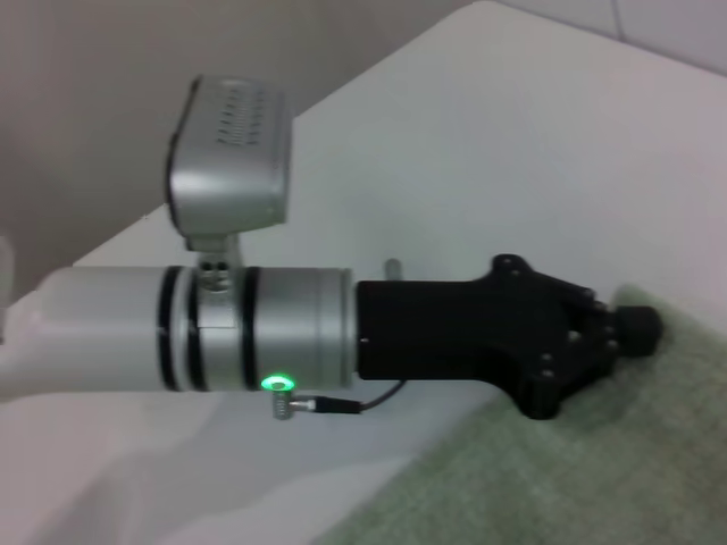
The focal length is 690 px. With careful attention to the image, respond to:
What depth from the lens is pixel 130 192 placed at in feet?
2.446

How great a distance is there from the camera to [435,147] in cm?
53.3

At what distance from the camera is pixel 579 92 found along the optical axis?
510 millimetres

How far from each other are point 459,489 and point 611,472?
68 mm

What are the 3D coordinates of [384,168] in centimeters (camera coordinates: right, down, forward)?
(1.0, -8.3, 54.0)

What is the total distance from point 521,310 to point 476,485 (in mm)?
84

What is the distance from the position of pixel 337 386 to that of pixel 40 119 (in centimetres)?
51.7

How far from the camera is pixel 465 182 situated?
488 mm

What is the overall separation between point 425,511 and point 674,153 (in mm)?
267

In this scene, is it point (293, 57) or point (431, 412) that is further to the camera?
point (293, 57)

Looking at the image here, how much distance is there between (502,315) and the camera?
0.305 meters

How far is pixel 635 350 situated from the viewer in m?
0.317

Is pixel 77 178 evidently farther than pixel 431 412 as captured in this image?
Yes

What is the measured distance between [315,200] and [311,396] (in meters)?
0.224

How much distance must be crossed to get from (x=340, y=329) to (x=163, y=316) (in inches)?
2.71

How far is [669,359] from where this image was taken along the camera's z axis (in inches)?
12.79

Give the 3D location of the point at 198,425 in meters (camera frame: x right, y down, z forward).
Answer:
(-0.108, 0.094, 0.431)

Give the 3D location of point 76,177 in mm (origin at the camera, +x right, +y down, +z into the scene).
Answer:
(-302, -99, 713)

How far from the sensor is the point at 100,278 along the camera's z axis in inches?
10.73

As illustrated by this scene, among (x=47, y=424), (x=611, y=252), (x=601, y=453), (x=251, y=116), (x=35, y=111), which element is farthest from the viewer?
(x=35, y=111)

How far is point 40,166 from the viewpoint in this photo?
69.1 centimetres

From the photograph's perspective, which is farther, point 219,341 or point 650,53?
point 650,53

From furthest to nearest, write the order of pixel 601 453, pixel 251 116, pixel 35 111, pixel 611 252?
pixel 35 111 → pixel 611 252 → pixel 601 453 → pixel 251 116
